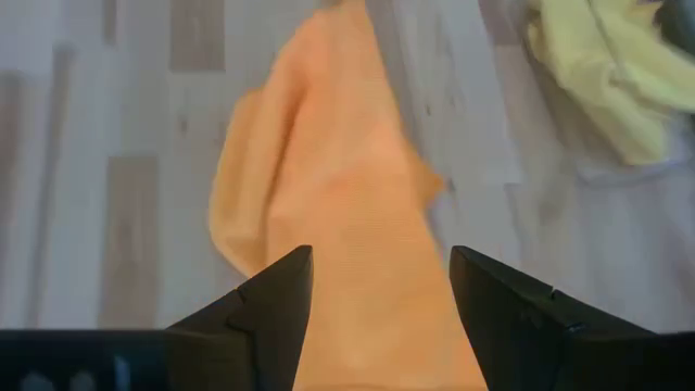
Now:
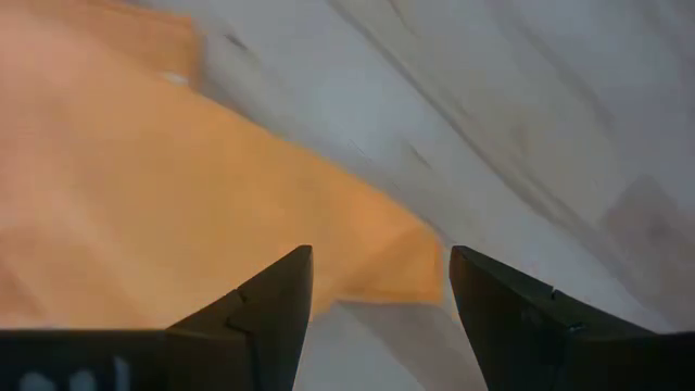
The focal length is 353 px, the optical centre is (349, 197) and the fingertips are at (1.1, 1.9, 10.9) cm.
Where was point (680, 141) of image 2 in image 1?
out of view
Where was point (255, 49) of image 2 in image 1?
[460, 193]
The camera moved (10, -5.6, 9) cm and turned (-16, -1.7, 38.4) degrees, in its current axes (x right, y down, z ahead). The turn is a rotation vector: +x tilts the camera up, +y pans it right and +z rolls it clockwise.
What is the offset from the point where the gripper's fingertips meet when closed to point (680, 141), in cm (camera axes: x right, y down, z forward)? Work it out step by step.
In image 1: out of view, so can't triangulate
Estimated depth ~ 20.1 cm
Right of the camera ~ 19.1 cm
Down from the camera ~ -3.2 cm
Offset = (right, down, depth) - fingertips = (19.1, -3.2, 20.1) - (1.1, 1.9, 10.9) = (18.0, -5.1, 9.2) cm
Would closing now pinch that exact spot? no
